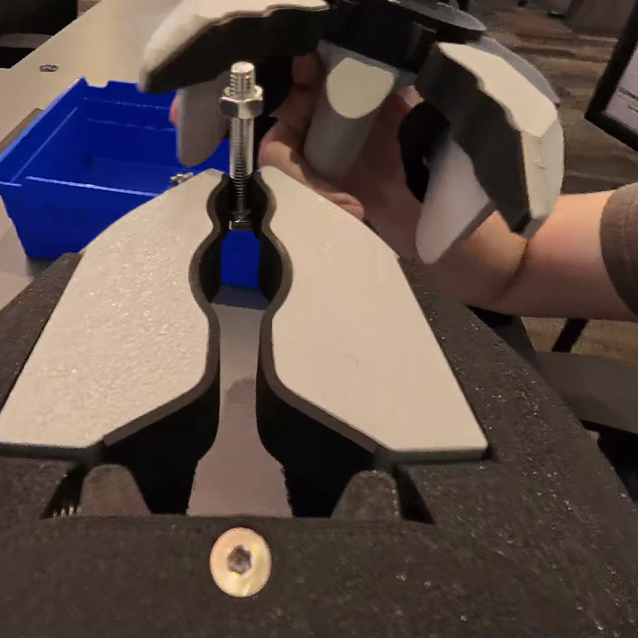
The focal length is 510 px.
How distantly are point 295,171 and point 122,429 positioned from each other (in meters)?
0.15

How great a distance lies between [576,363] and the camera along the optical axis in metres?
0.64

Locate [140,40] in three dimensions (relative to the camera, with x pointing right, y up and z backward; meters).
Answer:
(-0.371, 0.579, -0.926)

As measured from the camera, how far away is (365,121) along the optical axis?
0.19 m

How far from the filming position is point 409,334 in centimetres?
8.5

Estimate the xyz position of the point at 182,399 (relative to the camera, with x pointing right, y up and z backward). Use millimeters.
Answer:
(-19, -10, -71)

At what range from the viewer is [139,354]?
75 millimetres

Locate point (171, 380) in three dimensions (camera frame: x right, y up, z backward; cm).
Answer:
(-2.1, -0.8, -7.3)

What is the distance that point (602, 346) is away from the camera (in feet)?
5.08

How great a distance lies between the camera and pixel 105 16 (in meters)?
1.00

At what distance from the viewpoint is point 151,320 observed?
0.264ft

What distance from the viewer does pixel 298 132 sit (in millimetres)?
211

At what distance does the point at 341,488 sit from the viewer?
0.08 m
